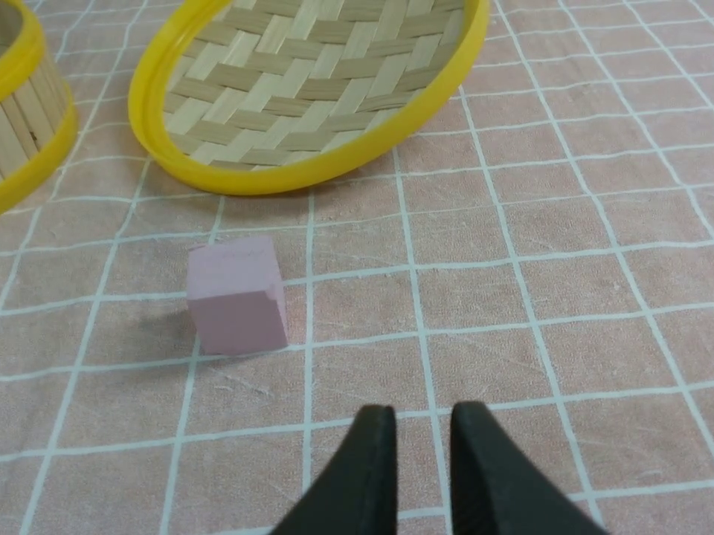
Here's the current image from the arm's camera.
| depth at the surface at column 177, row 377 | 0.279 m |
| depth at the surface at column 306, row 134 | 0.384 m |
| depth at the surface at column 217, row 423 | 0.260 m |
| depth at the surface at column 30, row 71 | 0.385 m |
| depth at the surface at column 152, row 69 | 0.450 m |
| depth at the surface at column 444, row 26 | 0.394 m |
